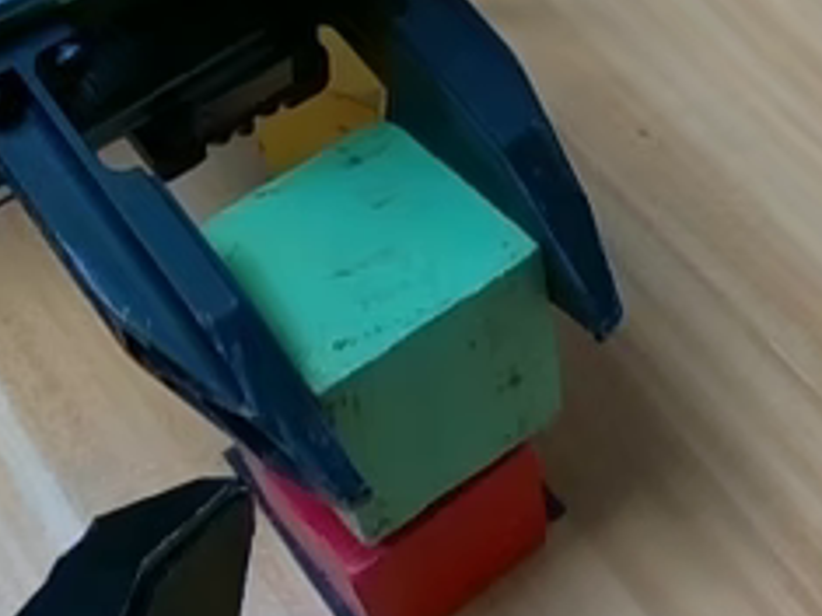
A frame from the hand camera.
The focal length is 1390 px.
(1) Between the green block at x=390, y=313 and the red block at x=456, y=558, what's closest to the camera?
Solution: the green block
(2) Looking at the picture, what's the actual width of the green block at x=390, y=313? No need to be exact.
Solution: roughly 39 mm
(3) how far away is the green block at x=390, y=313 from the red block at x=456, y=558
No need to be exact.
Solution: roughly 67 mm
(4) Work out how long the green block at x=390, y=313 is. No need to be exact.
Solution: roughly 57 mm
